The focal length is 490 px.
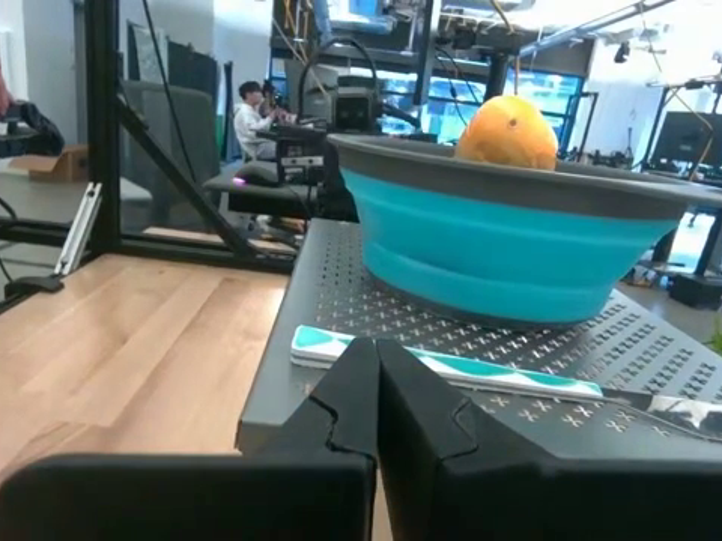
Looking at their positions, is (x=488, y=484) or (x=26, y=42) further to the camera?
(x=26, y=42)

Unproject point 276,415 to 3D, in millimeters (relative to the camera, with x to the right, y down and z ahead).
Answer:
(-27, 46, 154)

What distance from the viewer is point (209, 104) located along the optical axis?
2085 millimetres

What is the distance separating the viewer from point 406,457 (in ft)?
0.24

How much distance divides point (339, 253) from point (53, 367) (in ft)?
0.94

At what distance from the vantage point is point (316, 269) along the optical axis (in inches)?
11.89

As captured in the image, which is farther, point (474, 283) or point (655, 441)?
point (474, 283)

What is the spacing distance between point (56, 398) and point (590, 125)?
5568 millimetres

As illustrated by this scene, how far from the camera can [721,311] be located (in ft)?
12.94

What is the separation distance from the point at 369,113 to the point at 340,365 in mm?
553

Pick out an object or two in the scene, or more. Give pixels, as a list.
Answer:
- light-blue handle (336, 344)

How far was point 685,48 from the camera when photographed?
4733mm

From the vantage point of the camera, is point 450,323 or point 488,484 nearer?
point 488,484

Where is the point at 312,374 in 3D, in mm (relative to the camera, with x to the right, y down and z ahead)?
(-18, 39, 179)

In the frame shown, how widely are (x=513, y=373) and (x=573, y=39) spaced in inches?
224.01

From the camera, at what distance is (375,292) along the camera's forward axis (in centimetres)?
27.9

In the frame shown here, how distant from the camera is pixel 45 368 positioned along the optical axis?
1.356 feet

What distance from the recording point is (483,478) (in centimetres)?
5.0
